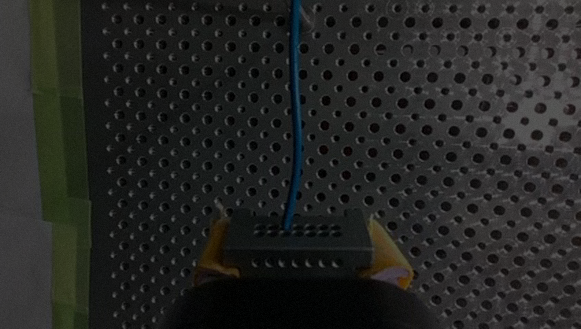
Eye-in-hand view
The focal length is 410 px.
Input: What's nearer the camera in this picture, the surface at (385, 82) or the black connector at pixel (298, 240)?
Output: black connector at pixel (298, 240)
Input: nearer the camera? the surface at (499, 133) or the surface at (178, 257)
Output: surface at (499, 133)
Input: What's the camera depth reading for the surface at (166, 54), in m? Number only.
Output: 0.35
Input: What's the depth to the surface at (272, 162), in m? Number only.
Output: 0.35
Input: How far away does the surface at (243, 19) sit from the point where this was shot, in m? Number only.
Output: 0.33
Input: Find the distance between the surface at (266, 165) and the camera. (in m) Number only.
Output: 0.35
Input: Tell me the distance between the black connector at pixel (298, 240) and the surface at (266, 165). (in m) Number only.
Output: 0.24
